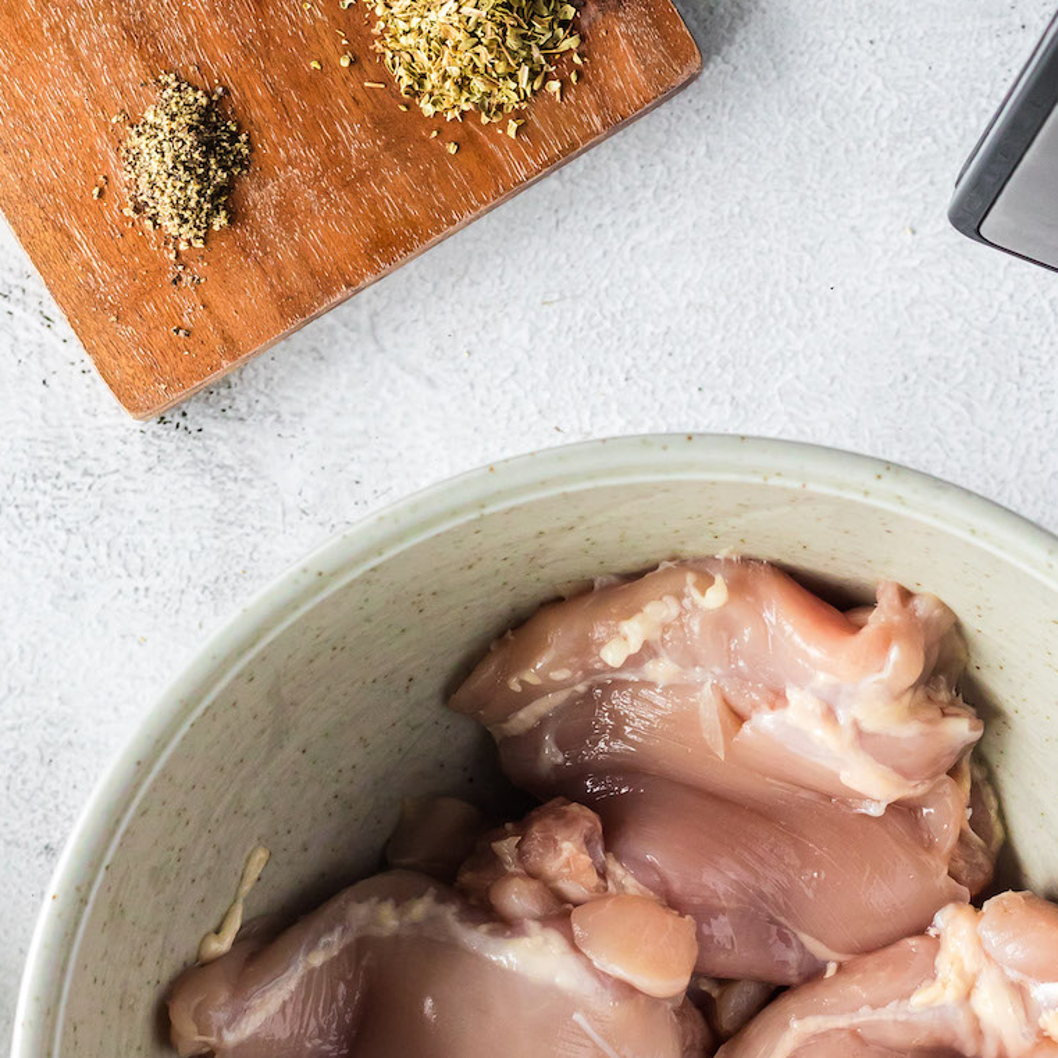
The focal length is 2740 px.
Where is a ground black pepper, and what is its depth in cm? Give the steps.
Pixel: (184, 163)
Edge pixels: (180, 242), (181, 75)
Span in the image = sqrt((181 - 180)^2 + (242 - 75)^2) = 167 px
Physical span: about 4.1 cm
Distance = focal length * physical span / span in the image = 2740 * 4.1 / 167 = 67.3 cm
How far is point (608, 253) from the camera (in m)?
0.681
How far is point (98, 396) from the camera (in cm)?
68.2
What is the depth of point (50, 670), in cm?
68.3
